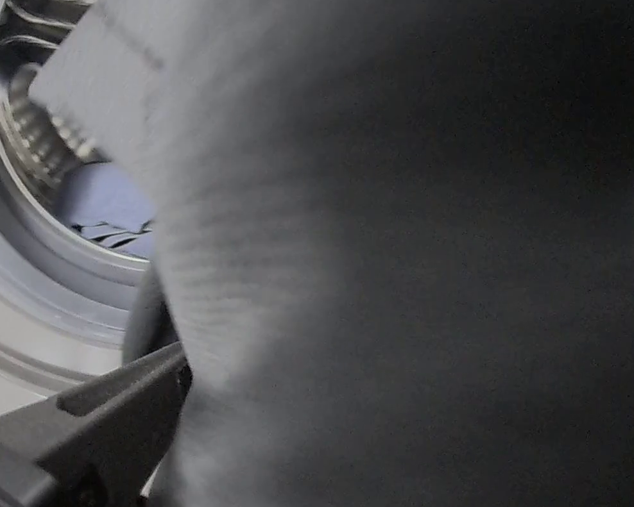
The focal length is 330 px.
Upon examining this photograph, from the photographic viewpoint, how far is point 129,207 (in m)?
0.31

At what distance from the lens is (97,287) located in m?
0.23

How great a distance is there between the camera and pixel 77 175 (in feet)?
1.05

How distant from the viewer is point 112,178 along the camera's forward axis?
0.32 meters

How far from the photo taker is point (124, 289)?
0.26 meters

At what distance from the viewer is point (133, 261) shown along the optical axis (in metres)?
0.28

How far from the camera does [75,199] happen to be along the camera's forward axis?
11.94 inches

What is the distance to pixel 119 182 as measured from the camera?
321mm
